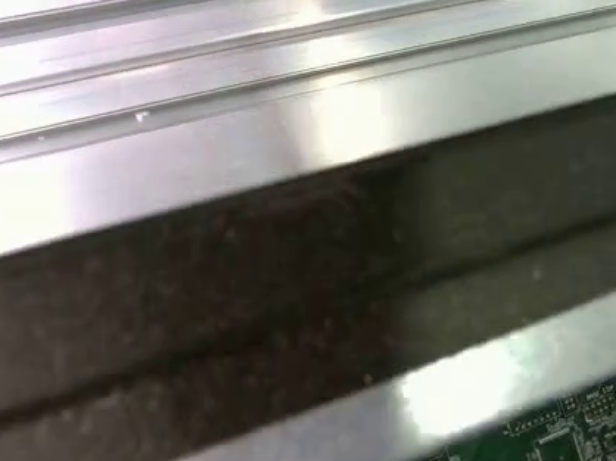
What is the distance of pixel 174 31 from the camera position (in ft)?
0.67

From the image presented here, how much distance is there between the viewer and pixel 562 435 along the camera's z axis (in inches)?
7.98

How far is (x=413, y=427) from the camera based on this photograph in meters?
0.04

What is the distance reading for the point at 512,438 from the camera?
19.9 centimetres

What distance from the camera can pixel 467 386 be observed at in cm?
3.7

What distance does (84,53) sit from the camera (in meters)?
0.19

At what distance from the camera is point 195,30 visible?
204mm
